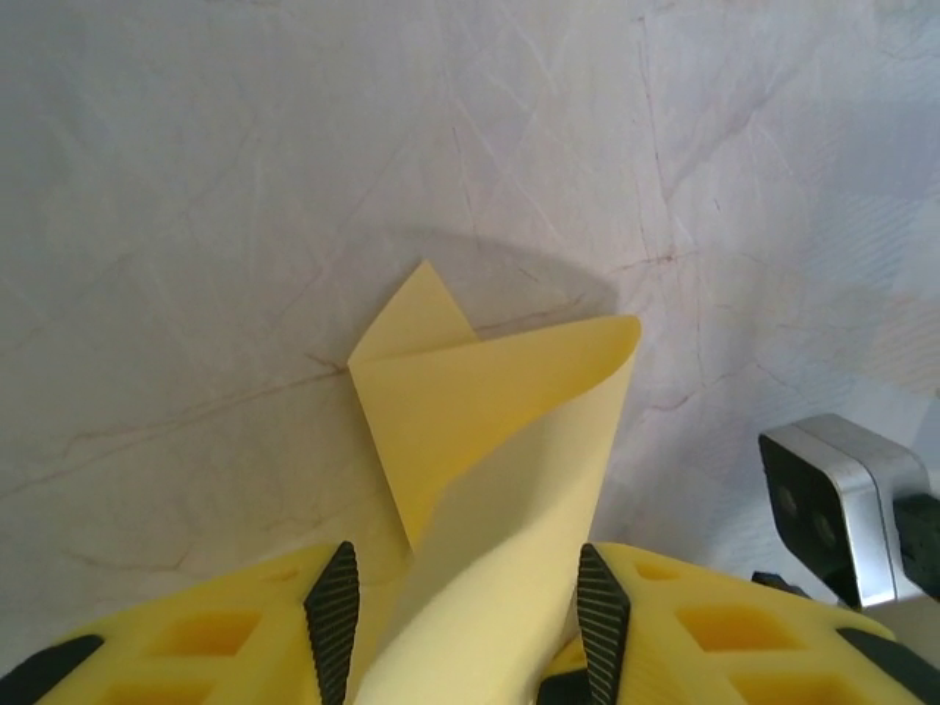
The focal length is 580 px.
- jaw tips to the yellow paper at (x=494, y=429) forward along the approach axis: 3.2 cm
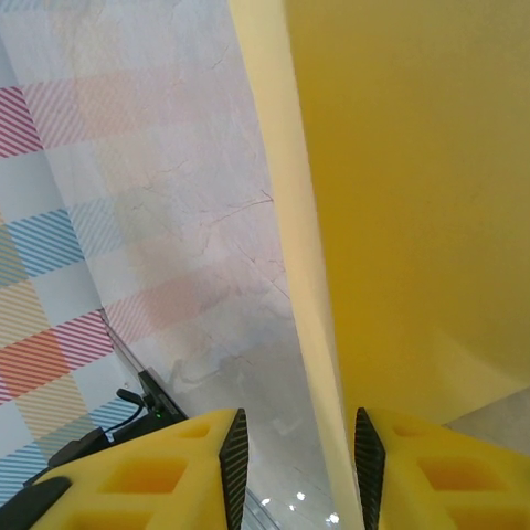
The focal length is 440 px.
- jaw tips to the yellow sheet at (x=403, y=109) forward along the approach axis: 2.5 cm
